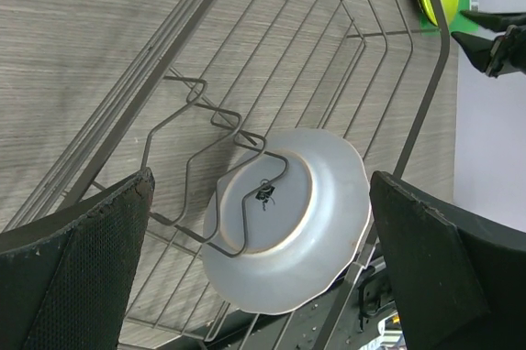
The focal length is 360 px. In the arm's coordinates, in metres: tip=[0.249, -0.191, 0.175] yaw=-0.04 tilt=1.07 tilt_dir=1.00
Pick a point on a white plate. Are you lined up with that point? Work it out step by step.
White plate: pixel (307, 222)
Going straight down, the gripper lands at: (121, 153)
Gap right in the picture: about 0.070 m
Gap up in the picture: about -0.040 m
Picture right, in the arm's axes = (cos(yaw), sin(yaw)) = (cos(-0.04), sin(-0.04)) = (0.999, -0.040)
Picture up, in the arm's axes = (-sin(yaw), cos(yaw)) = (0.040, 0.999)
Move = gap right * picture right + gap up * picture up = 0.070 * (0.999, -0.040) + (-0.040) * (0.040, 0.999) = (0.068, -0.043) m
Goal = tip + move = (0.249, -0.191) + (0.068, -0.043) = (0.317, -0.234) m
Length of the move = sqrt(0.068^2 + (-0.043)^2) = 0.080 m
Lined up (within 0.02 m)? 0.080 >= 0.02, so no
